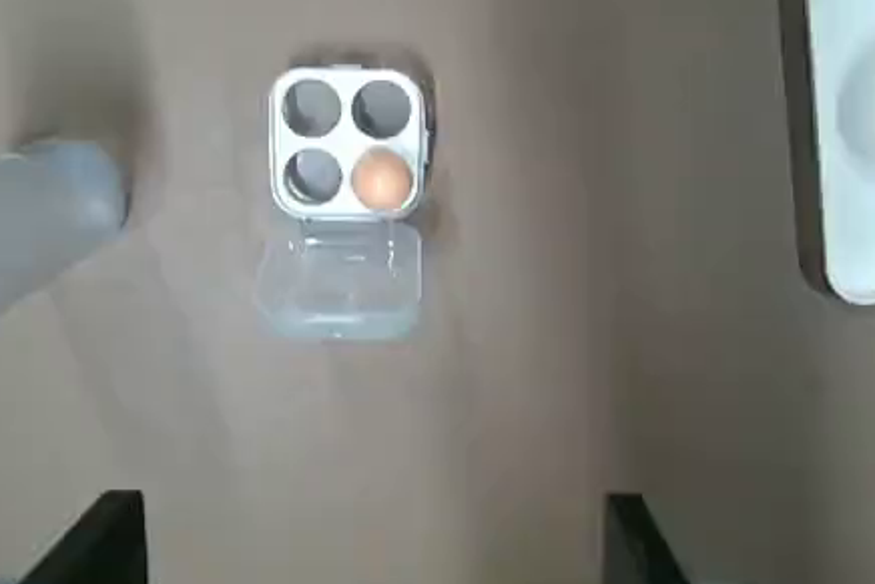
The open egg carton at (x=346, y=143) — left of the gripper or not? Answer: yes
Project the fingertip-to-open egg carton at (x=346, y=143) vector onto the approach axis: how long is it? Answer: The open egg carton at (x=346, y=143): 0.389 meters.
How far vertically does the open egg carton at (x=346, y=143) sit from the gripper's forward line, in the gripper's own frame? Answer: 0.076 meters up in the tool frame.
